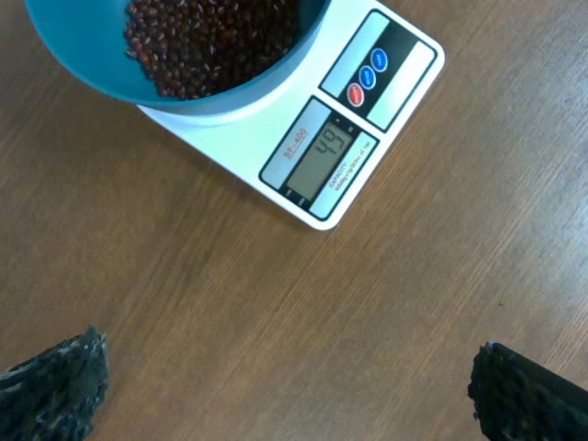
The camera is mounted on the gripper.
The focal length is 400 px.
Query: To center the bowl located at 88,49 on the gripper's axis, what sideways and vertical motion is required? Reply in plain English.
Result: 12.0 cm left and 6.1 cm up, then it's aligned.
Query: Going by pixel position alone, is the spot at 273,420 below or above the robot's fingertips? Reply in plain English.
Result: In the picture, the spot at 273,420 is below the robot's fingertips.
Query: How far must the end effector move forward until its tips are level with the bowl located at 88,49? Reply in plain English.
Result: Roughly 17.8 cm ahead of the tips.
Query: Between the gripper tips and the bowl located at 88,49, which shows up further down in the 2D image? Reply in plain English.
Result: In the 2D image, the gripper tips appear further down.
